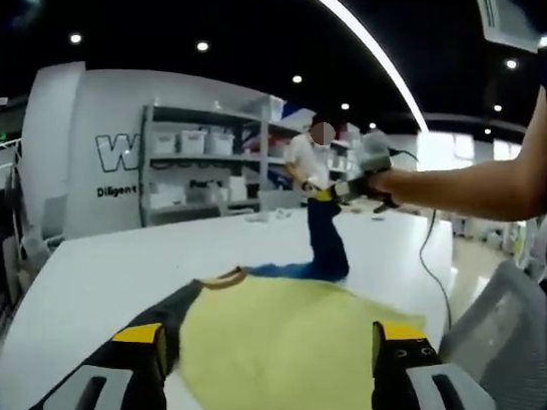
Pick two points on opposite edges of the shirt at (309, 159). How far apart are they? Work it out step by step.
Physical size ≈ 43.2 cm
Edge pixels: (287, 146), (328, 170)
Apparent size = √((328 − 287)² + (170 − 146)²) = 48 px
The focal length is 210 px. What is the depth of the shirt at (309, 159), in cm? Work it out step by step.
Distance = focal length × physical size ÷ apparent size = 210 × 43.2 ÷ 48 = 189.0 cm
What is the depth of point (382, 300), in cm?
38.7
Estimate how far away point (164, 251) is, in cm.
65.0
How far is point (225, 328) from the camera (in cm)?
31.0
